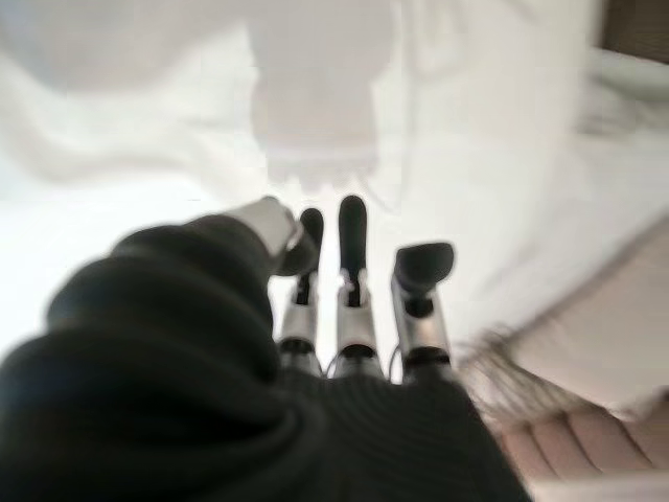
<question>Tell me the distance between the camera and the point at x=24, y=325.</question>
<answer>~0.239 m</answer>
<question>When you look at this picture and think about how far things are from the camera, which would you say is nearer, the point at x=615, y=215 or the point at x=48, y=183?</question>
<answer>the point at x=48, y=183</answer>
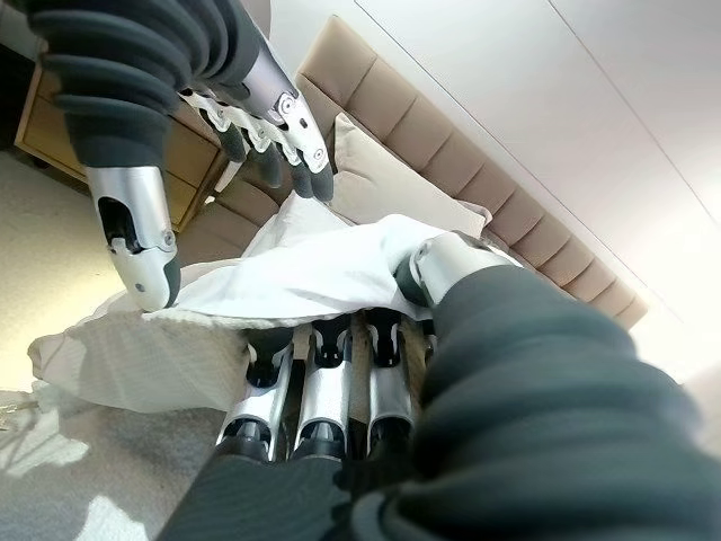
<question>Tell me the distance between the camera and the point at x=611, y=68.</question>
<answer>~1.284 m</answer>
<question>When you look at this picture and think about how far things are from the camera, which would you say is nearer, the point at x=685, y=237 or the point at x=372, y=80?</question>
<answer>the point at x=372, y=80</answer>
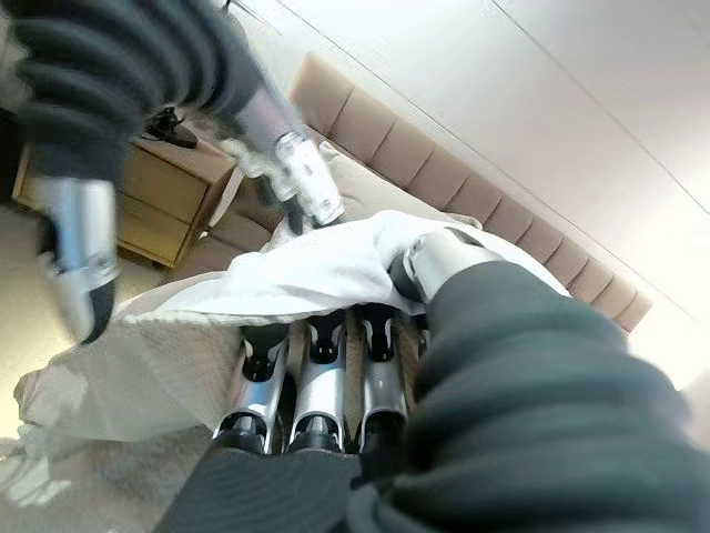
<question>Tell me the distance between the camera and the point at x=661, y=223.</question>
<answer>~1.630 m</answer>
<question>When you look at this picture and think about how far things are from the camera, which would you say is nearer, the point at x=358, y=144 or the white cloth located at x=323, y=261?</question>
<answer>the white cloth located at x=323, y=261</answer>
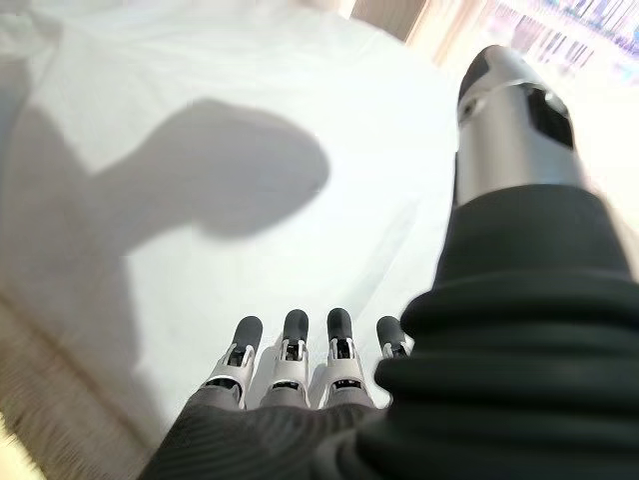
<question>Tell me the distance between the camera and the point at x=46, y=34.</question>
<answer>~0.285 m</answer>
